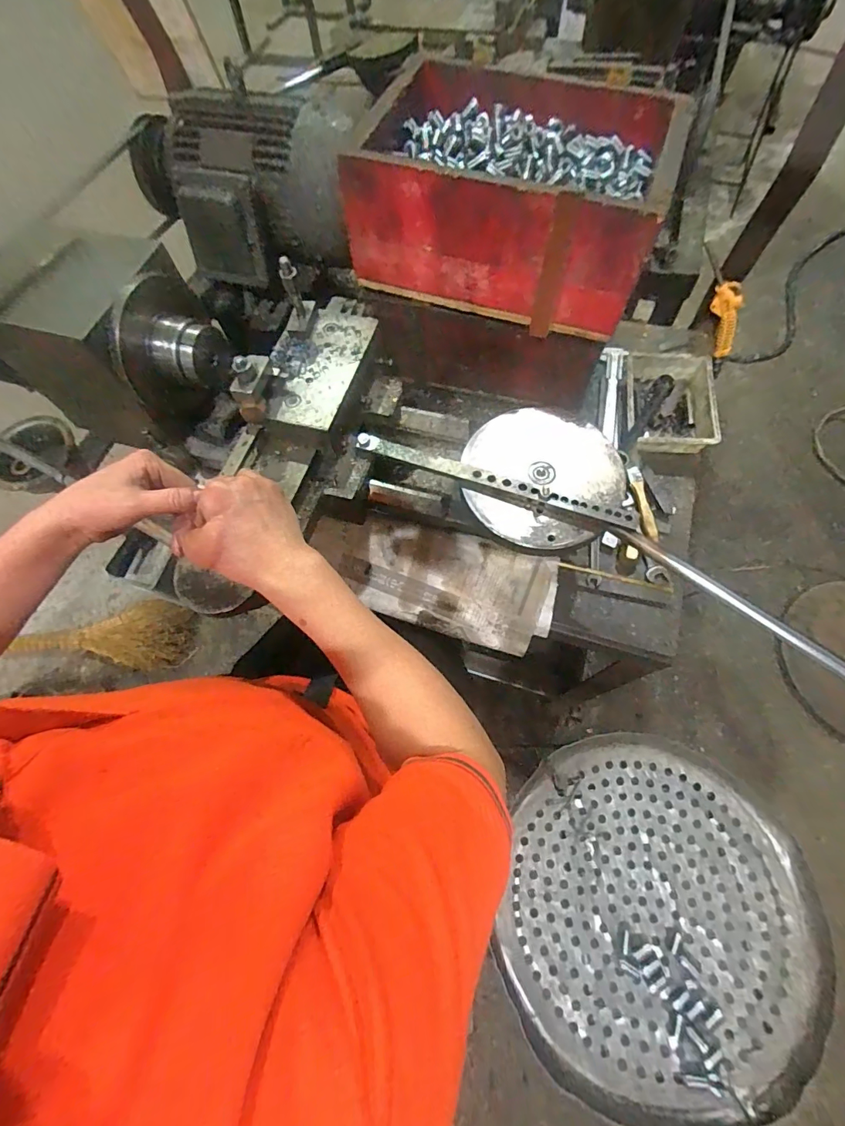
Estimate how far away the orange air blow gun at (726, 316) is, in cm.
78.0
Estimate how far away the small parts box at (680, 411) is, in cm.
72.1
